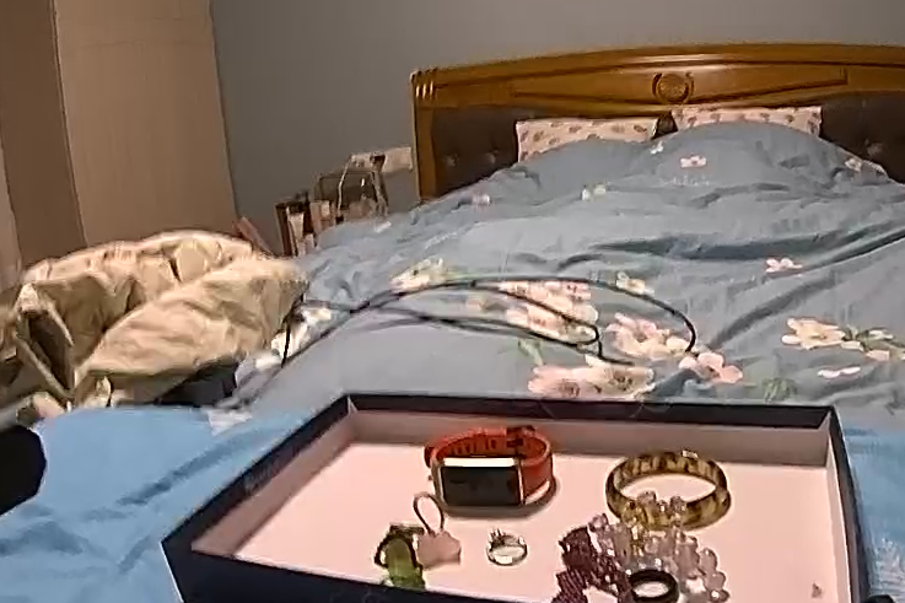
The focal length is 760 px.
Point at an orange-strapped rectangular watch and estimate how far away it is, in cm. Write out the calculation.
Position in the image: (481, 470)
Opposite edges: (429, 472), (552, 465)
Size in pixels = sqrt((552 - 429)**2 + (472 - 465)**2) = 123 px
Real size ~ 6.3 cm
Depth = focal length * real size / size in pixels = 760 * 6.3 / 123 = 38.9 cm
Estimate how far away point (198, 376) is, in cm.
93.1
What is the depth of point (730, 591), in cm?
30.3
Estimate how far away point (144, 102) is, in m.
2.398
